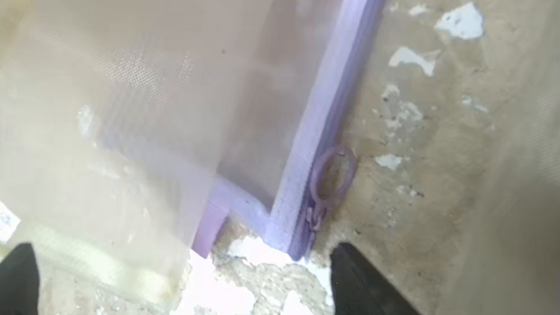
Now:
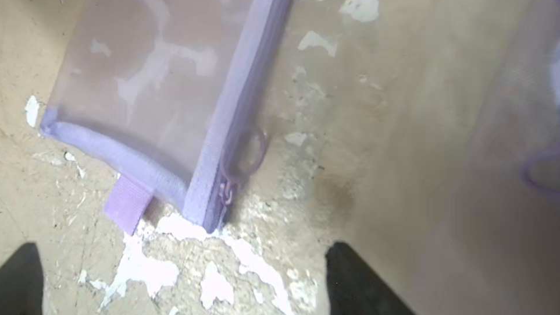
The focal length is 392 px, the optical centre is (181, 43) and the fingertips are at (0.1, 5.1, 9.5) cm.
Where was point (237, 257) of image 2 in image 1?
[323, 287]
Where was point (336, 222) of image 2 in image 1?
[440, 254]
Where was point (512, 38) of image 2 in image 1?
out of view
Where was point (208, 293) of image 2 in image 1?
out of view
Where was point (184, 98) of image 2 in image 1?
[258, 115]
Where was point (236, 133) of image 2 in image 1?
[323, 152]
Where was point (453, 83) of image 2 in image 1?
out of view
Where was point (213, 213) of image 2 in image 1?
[300, 240]
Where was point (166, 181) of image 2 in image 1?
[243, 202]
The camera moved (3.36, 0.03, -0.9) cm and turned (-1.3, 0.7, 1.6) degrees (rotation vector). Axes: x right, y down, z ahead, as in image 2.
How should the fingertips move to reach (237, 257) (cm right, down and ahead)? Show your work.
Same point in image 1: (323, 287)
Lens distortion: small
Corrected for the turn = (323, 287) rotated by (1.3, -0.7, -1.6) degrees = (322, 270)
Disparity in x = 322 - 237 = 85 px
Pixels from centre = 322 - 181 = 141 px
Depth = (focal length * move right - pixels from centre * move ahead) / disparity = (392 * 3.36 - 141 * (-0.9)) / 85 = (1317.12 - (-126.9)) / 85 = 1444.02 / 85 = 17.0 cm
Right of the camera ≈ 2.5 cm
Down from the camera ≈ 8.6 cm
From the fingertips = (right, down, depth) - fingertips = (2.5, 8.6, 17.0) - (0.1, 5.1, 9.5) = (2.4, 3.5, 7.5) cm
Between the fingers? no
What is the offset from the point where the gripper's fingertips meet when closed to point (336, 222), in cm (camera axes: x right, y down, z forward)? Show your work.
Same point in image 1: (440, 254)
Lens distortion: small
Corrected for the turn = (440, 254) rotated by (1.3, -0.7, -1.6) degrees = (436, 234)
Disparity in x = 436 - 336 = 100 px
Pixels from centre = 436 - 181 = 255 px
Depth = (focal length * move right - pixels from centre * move ahead) / disparity = (392 * 3.36 - 255 * (-0.9)) / 100 = (1317.12 - (-229.5)) / 100 = 1546.62 / 100 = 15.5 cm
Right of the camera ≈ 6.2 cm
Down from the camera ≈ 6.6 cm
From the fingertips = (right, down, depth) - fingertips = (6.2, 6.6, 15.5) - (0.1, 5.1, 9.5) = (6.1, 1.5, 6.0) cm
Between the fingers? no
